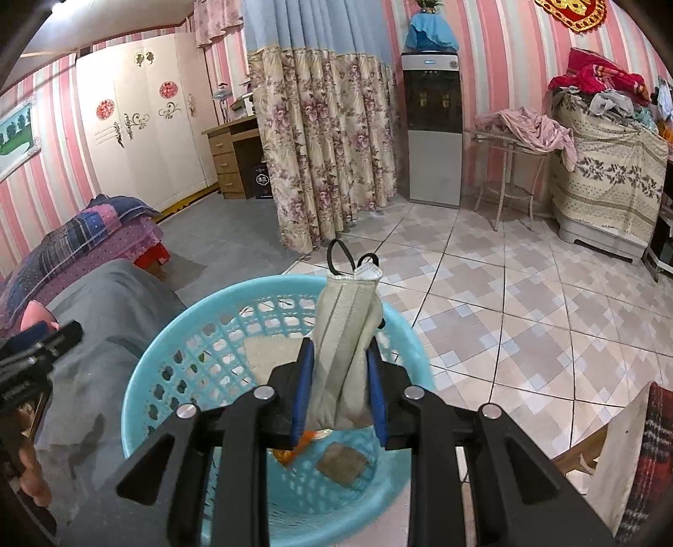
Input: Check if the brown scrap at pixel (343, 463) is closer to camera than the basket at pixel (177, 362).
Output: no
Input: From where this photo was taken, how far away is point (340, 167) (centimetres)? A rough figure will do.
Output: 116cm
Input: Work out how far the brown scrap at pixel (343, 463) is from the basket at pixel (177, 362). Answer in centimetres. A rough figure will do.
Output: 24cm
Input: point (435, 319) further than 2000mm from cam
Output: no
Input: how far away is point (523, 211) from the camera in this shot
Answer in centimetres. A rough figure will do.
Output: 140cm
